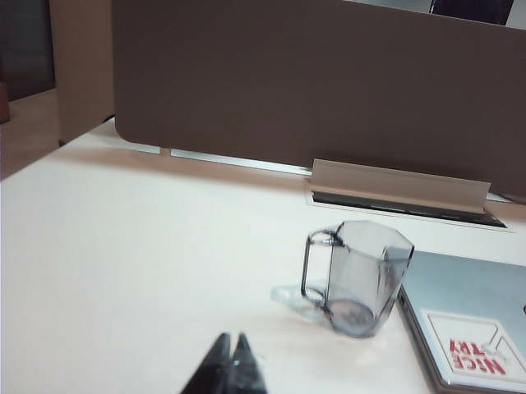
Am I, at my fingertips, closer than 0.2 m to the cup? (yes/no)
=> no
